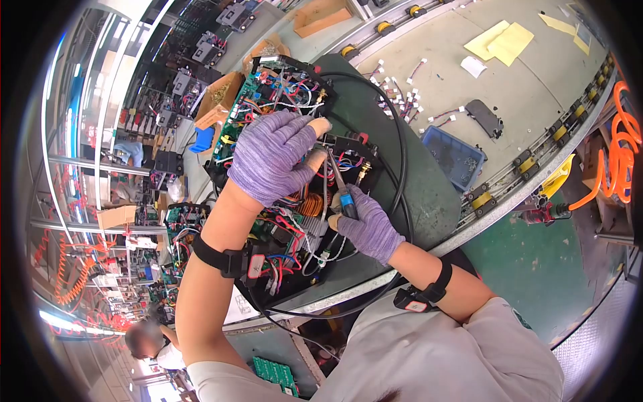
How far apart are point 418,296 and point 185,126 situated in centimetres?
172.1

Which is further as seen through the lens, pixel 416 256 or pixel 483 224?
pixel 483 224

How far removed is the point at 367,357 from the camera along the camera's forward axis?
244 mm

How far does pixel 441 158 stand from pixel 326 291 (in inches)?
16.31

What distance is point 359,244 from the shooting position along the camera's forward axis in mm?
269

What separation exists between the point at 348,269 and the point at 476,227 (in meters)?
0.275

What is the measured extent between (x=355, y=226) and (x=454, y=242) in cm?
21.3

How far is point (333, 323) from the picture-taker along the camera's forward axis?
84.2cm

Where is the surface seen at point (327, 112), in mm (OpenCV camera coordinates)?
(-14, -222, 484)

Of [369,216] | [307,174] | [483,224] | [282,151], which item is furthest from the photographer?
[483,224]

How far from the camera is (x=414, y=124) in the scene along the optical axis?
469 millimetres

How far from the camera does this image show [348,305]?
0.519 m

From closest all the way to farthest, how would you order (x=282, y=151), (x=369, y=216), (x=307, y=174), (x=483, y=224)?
(x=282, y=151) < (x=307, y=174) < (x=369, y=216) < (x=483, y=224)

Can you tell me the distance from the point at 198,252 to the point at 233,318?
690mm

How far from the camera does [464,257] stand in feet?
1.447

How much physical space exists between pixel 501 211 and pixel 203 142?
98.5 centimetres

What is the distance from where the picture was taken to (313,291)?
476mm

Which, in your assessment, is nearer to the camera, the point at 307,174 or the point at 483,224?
the point at 307,174

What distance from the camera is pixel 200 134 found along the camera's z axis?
69.1cm

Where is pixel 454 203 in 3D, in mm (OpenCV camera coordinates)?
(226, 6, 339)

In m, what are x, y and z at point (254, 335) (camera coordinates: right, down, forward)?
(-0.295, 0.502, 0.609)

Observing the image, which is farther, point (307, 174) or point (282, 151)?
point (307, 174)

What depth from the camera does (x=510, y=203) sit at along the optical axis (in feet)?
0.918
